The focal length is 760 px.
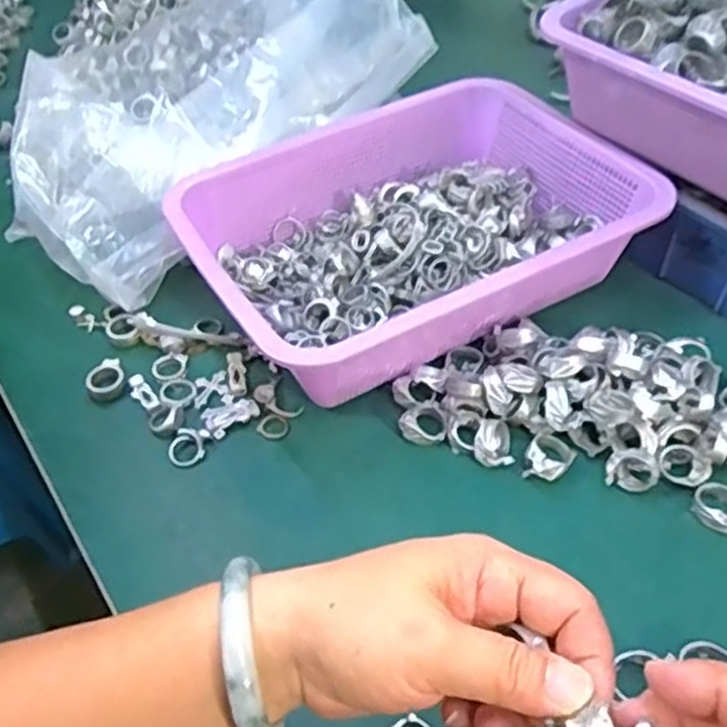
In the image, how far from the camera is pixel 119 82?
0.631m

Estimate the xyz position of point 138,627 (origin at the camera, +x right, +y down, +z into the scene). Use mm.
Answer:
(-82, 96, 270)

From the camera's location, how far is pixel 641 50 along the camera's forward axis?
0.496 meters

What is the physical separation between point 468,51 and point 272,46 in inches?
10.97

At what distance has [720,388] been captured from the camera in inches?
19.04

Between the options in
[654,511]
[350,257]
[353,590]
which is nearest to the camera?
[353,590]

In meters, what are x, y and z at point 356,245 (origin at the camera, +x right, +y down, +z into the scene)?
(-0.006, -0.087, 0.569)

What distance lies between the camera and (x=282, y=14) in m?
0.642

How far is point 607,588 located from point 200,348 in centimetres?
30.8

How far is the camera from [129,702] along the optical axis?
25.7 centimetres

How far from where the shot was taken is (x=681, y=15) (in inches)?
19.82

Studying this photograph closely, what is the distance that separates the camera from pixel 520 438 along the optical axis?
467 mm

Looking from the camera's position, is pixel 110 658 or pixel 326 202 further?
pixel 326 202

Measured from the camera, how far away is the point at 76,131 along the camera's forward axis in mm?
581

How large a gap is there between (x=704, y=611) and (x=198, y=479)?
290mm

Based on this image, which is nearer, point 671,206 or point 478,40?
point 671,206

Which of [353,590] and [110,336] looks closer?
[353,590]

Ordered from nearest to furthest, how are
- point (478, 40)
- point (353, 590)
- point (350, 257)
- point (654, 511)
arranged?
point (353, 590)
point (654, 511)
point (350, 257)
point (478, 40)

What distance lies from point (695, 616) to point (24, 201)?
0.525m

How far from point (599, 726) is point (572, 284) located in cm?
35.3

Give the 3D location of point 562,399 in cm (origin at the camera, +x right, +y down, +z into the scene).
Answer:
(11.6, 2.2, 45.0)

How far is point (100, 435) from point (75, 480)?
0.037 m

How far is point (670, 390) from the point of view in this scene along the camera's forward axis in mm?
459
